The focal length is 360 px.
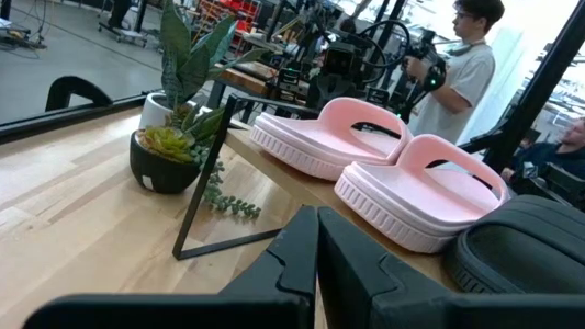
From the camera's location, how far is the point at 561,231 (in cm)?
22.4

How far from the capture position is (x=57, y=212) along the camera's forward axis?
36.7 cm

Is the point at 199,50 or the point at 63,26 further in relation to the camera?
the point at 63,26

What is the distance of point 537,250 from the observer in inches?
8.23

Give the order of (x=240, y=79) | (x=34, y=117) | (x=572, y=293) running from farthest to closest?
1. (x=240, y=79)
2. (x=34, y=117)
3. (x=572, y=293)

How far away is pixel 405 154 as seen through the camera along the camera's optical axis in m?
0.34

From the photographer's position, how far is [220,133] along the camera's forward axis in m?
0.33

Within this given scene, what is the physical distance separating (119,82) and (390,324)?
407.9 centimetres

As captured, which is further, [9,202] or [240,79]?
[240,79]

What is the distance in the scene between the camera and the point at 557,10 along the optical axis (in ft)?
12.28

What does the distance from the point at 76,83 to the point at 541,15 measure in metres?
4.68

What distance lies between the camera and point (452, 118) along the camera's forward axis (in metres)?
1.97

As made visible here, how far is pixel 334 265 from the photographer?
8.1 centimetres

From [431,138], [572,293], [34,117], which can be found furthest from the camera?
[34,117]

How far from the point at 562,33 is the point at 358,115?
567 millimetres

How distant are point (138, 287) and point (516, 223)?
30.8 centimetres

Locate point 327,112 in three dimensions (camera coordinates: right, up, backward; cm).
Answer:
(3.8, 5.6, -38.6)

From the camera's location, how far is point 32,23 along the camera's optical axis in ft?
12.89

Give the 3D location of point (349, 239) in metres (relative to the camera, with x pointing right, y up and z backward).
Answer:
(0.013, -0.017, -0.082)

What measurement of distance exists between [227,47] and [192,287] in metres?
0.42

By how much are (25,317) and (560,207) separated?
39.5cm

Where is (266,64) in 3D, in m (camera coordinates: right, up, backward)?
(-0.193, 0.734, -2.595)
